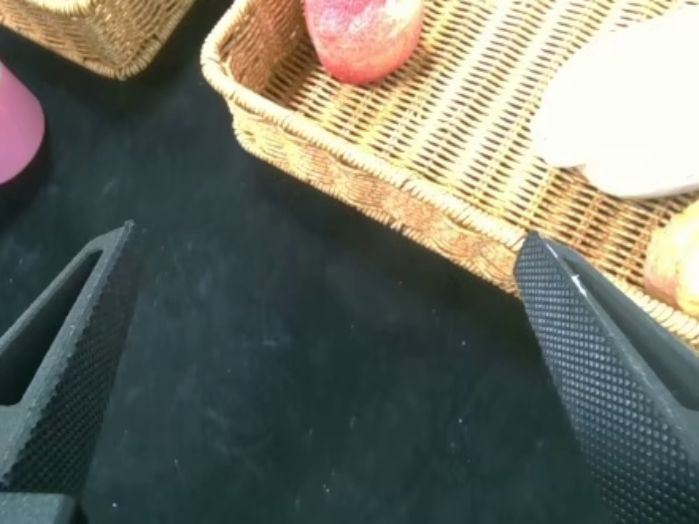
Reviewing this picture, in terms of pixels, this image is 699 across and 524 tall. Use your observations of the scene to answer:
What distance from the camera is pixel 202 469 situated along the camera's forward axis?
27.0 centimetres

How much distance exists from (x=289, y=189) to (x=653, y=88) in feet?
0.614

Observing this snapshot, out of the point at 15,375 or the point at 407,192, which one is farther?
the point at 407,192

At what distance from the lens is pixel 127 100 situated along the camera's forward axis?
13.51 inches

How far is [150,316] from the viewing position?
297 mm

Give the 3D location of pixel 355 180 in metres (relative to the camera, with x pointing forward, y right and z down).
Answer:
(0.272, 0.002, -0.043)

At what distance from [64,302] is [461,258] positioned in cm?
22.5

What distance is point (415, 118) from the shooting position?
31.8cm

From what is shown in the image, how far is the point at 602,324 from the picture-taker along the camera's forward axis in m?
0.093

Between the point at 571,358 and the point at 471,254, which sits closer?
the point at 571,358

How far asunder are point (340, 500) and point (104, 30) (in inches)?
12.23

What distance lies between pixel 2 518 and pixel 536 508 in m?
0.254

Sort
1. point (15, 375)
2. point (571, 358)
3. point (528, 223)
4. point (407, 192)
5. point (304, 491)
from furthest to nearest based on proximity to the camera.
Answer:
1. point (528, 223)
2. point (304, 491)
3. point (407, 192)
4. point (571, 358)
5. point (15, 375)

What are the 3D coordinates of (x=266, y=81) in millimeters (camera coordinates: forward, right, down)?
(324, -53, -114)

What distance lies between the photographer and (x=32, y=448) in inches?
2.73

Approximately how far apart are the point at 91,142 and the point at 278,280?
16.7 cm

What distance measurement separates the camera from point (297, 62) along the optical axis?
33.4cm

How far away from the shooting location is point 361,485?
264mm

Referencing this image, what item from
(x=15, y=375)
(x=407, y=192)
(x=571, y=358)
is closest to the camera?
(x=15, y=375)

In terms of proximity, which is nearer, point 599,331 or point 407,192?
point 599,331

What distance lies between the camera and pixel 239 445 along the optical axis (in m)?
0.273

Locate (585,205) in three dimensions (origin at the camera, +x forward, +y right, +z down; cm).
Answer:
(29.9, 12.8, -3.1)

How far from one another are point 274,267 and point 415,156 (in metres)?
0.106
